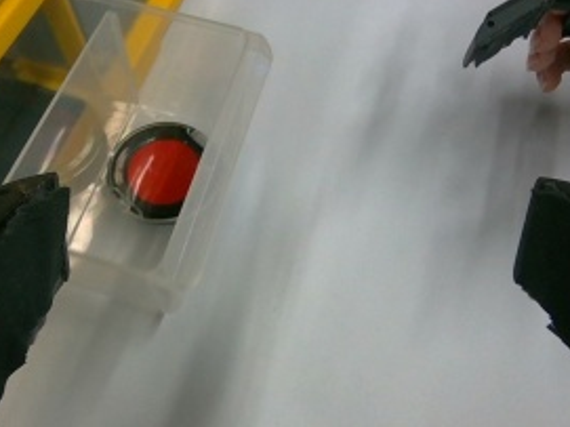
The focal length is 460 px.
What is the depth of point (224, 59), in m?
0.22
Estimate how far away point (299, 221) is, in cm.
27.3
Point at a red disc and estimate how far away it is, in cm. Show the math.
Location: (163, 165)
Opposite edges: (148, 203), (172, 140)
Span in pixels = sqrt((172 - 148)^2 + (203 - 140)^2) = 67 px
Real span: about 3.8 cm
Distance = focal length * real span / span in pixels = 460 * 3.8 / 67 = 26.1 cm
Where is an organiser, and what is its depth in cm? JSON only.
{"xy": [194, 74], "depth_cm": 24.0}
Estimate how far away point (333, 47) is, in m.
0.34
